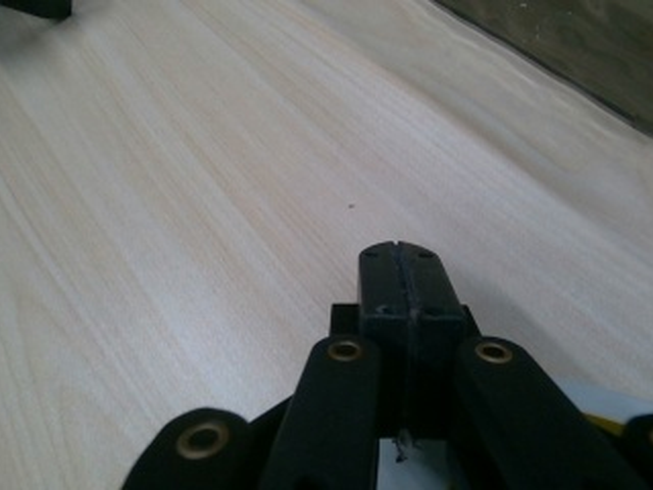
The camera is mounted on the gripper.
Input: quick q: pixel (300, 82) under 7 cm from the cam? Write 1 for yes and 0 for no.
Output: 0
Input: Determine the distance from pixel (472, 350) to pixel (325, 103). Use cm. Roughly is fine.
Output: approx. 12 cm
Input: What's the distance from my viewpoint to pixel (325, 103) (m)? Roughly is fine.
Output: approx. 0.16 m
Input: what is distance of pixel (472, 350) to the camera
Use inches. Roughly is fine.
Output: approx. 3 in
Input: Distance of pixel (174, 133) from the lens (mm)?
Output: approx. 173 mm
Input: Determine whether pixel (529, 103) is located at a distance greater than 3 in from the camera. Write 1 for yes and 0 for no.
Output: 1
